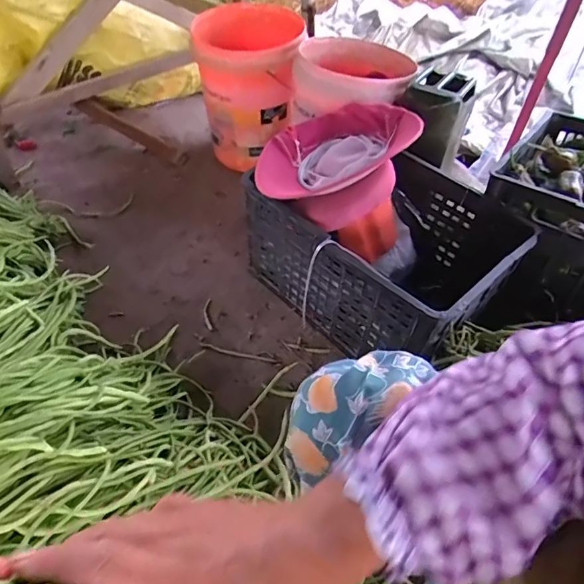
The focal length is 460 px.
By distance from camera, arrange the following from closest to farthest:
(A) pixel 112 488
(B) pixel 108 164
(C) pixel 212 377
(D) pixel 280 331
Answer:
(A) pixel 112 488
(C) pixel 212 377
(D) pixel 280 331
(B) pixel 108 164

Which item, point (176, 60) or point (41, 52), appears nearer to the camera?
point (41, 52)

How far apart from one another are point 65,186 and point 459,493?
1.356 meters

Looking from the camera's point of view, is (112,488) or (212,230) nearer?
(112,488)

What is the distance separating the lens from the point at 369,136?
101.6 centimetres

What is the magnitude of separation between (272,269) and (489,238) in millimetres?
483

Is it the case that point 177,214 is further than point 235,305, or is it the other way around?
point 177,214

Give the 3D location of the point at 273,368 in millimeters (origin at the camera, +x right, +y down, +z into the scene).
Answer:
(-37, 155, 931)

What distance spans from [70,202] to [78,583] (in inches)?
47.52

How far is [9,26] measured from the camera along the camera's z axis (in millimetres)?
1187

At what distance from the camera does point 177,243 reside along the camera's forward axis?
1204 mm

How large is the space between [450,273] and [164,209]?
0.798 meters

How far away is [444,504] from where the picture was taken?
0.773 feet

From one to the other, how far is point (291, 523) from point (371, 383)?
0.169m

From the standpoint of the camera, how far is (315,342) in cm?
98.5

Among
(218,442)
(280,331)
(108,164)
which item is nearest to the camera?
(218,442)

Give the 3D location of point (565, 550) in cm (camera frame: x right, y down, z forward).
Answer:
(17.7, 16.8, 29.7)

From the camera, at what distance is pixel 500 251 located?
1.010 metres

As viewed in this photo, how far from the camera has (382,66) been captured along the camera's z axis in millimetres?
1333

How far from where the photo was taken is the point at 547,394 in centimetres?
27.1

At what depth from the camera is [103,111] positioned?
1449mm

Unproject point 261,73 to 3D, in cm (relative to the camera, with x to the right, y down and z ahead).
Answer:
(-7.7, -54.6, 114.6)

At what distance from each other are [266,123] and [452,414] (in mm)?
1156
